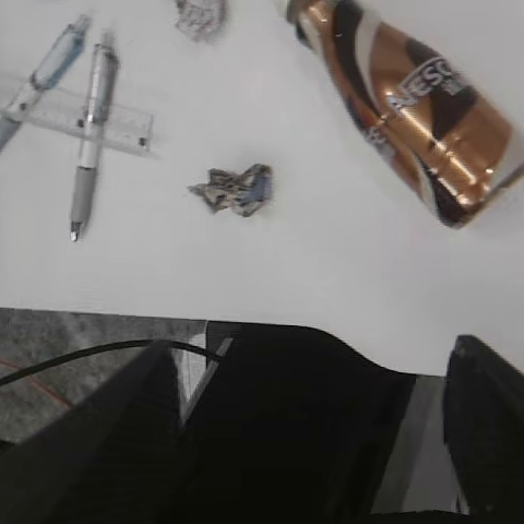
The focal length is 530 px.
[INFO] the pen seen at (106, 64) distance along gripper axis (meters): 0.281
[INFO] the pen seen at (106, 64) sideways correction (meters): 0.129 left
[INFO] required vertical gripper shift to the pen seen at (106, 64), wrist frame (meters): 0.032 up
